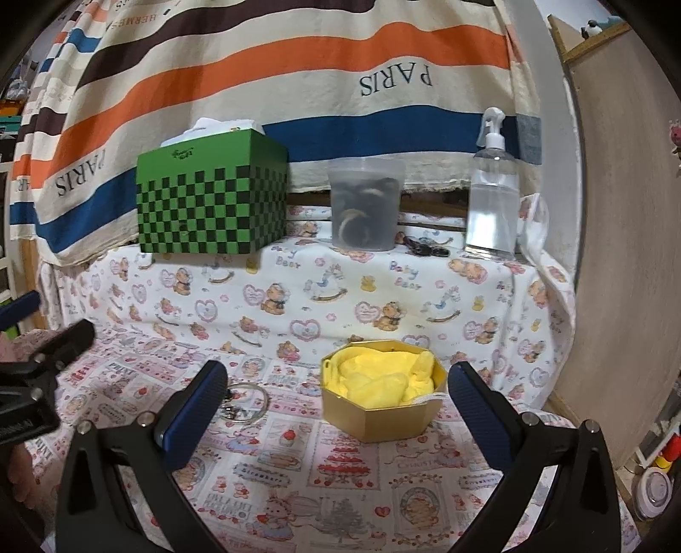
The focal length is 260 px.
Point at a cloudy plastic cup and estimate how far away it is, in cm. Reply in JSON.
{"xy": [365, 204], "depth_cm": 27.4}
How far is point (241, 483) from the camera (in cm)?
14.2
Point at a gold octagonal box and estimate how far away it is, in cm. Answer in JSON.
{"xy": [379, 418], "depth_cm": 18.6}
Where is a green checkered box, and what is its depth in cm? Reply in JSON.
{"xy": [210, 198], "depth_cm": 24.0}
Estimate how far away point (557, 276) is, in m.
0.249
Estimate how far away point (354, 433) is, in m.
0.200
